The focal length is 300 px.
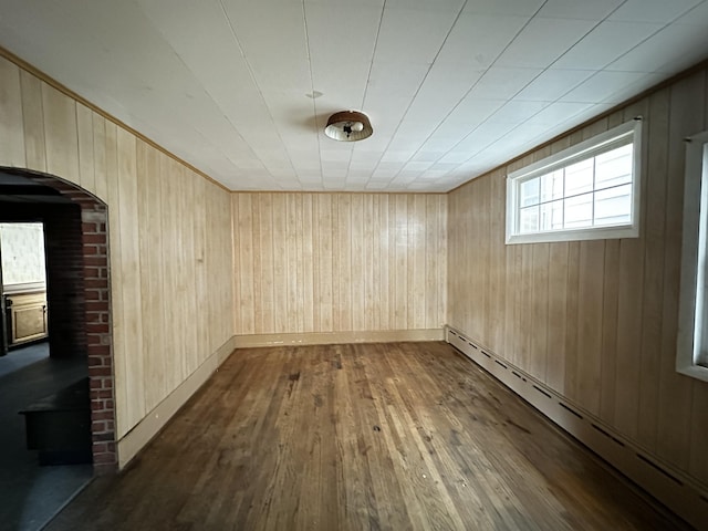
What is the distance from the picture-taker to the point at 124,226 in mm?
2139

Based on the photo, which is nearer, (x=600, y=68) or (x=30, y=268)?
(x=600, y=68)

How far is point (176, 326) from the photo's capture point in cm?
284

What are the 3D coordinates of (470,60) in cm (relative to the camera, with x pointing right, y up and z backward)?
(56, 99, -146)

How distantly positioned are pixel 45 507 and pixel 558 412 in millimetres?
3532

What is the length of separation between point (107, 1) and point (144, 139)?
1.50m

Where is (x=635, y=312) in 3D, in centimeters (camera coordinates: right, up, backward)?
(175, -29, -188)

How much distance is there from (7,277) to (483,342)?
24.2 ft

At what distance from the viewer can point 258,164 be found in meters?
3.17

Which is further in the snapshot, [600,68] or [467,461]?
[467,461]

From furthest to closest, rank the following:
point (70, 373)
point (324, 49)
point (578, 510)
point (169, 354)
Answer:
point (70, 373)
point (169, 354)
point (578, 510)
point (324, 49)

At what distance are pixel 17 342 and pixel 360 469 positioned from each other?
5.88 metres

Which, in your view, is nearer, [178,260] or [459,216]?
[178,260]

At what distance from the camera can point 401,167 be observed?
11.0 ft

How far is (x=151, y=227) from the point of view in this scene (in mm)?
2451

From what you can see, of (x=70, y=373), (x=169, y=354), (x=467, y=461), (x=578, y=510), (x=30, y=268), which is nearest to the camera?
(x=578, y=510)

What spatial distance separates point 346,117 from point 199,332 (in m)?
2.77

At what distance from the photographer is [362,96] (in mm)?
1803

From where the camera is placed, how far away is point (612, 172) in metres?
2.11

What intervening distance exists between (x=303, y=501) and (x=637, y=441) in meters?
2.05

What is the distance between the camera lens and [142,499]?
178 cm

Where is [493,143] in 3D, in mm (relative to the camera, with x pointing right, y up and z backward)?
(1210, 1057, -2619)

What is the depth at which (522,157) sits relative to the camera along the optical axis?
2.95 m
